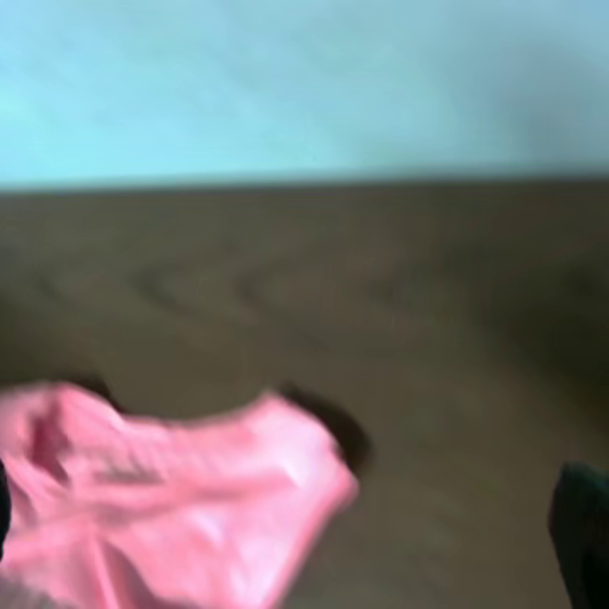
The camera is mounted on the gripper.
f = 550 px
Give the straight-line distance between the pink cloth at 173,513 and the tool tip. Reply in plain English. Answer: 0.291 m away.
